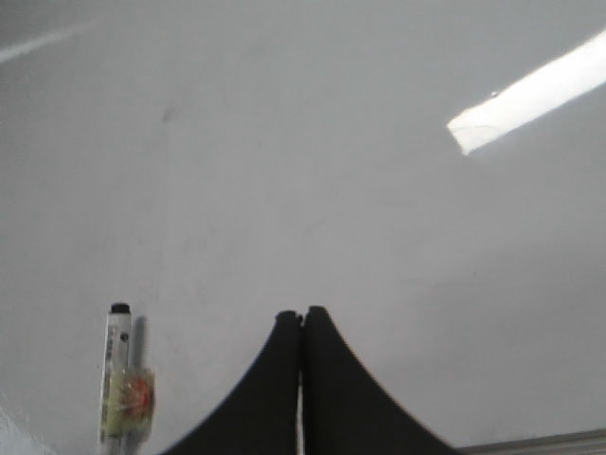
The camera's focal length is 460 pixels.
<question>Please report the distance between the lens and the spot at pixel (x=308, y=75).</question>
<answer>32.7 cm</answer>
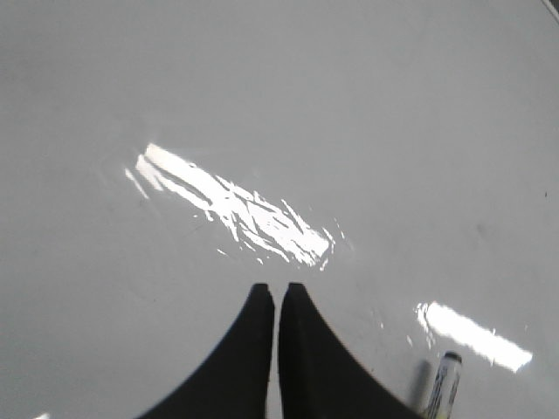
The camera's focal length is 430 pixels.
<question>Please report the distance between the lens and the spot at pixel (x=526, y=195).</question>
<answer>51.9 cm</answer>
